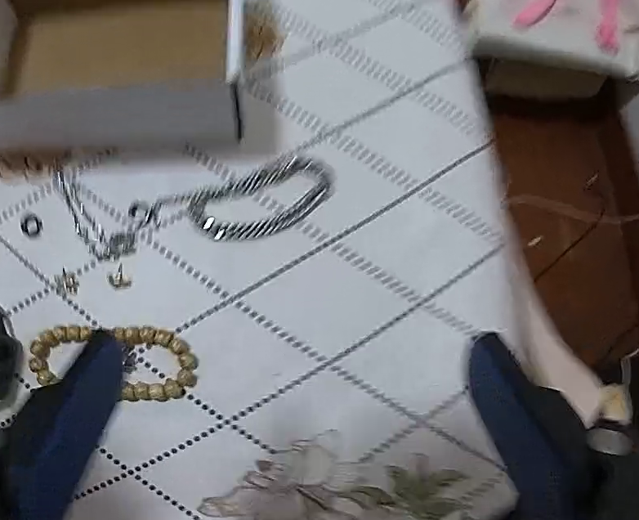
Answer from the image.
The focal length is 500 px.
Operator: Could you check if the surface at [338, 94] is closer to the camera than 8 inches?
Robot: no
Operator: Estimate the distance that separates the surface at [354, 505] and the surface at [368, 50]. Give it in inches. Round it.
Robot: 11 inches
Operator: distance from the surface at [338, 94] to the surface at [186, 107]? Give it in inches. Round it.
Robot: 4 inches
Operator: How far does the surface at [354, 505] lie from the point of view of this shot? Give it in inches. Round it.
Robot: 10 inches
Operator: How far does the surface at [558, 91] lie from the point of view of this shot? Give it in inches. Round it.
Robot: 28 inches
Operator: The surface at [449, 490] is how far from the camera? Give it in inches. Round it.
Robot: 10 inches
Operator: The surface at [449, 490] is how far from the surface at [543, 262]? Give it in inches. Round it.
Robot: 23 inches
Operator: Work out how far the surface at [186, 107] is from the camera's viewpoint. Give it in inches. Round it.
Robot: 10 inches
